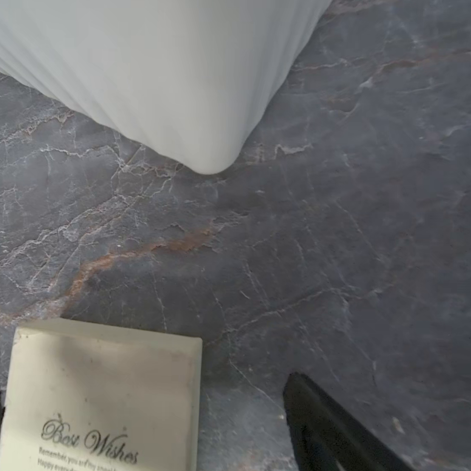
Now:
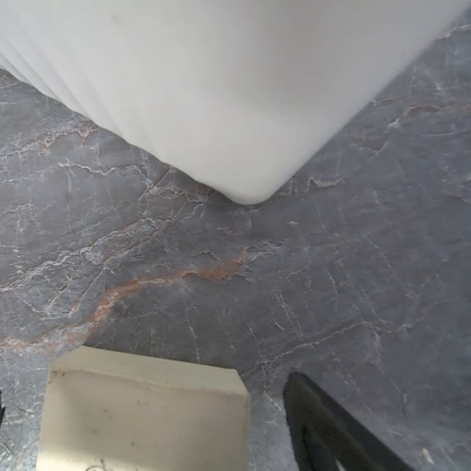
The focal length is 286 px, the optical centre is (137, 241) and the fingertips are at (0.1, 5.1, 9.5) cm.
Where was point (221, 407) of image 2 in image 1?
[167, 364]
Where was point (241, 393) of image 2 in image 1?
[187, 352]
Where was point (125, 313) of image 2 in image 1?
[98, 286]
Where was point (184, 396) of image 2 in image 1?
[133, 355]
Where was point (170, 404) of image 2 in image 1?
[120, 363]
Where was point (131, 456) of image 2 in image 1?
[85, 411]
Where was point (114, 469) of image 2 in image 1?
[69, 423]
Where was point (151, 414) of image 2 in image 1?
[103, 372]
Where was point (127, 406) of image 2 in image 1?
[82, 365]
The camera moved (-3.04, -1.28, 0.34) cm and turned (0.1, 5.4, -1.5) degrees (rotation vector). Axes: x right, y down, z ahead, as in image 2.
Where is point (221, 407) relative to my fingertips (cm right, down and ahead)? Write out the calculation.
Same point in image 1: (167, 364)
Lens distortion: small
Corrected for the turn = (167, 364) rotated by (-0.1, -5.4, 1.5) degrees = (137, 364)
Parallax in x = 137 - 221 = -84 px
Pixels from centre = 137 - 137 = 0 px
Depth = (focal length * move right - pixels from centre * move ahead) / parallax = (286 * (-3.04) - 0 * 0.34) / (-84) = (-869.44 - 0) / (-84) = -869.44 / (-84) = 10.4 cm
Right of the camera ~ 3.0 cm
Down from the camera ~ 5.7 cm
Offset = (right, down, depth) - fingertips = (3.0, 5.7, 10.4) - (0.1, 5.1, 9.5) = (2.9, 0.6, 0.9) cm
Is that point where the fingertips would close? maybe
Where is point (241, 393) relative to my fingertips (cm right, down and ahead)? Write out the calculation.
Same point in image 1: (187, 352)
Lens distortion: small
Corrected for the turn = (187, 352) rotated by (-0.1, -5.4, 1.5) degrees = (157, 352)
Parallax in x = 157 - 241 = -84 px
Pixels from centre = 157 - 137 = 20 px
Depth = (focal length * move right - pixels from centre * move ahead) / parallax = (286 * (-3.04) - 20 * 0.34) / (-84) = (-869.44 - 6.8) / (-84) = -876.24 / (-84) = 10.4 cm
Right of the camera ~ 3.8 cm
Down from the camera ~ 5.2 cm
Offset = (right, down, depth) - fingertips = (3.8, 5.2, 10.4) - (0.1, 5.1, 9.5) = (3.7, 0.1, 0.9) cm
Is that point where the fingertips would close? maybe
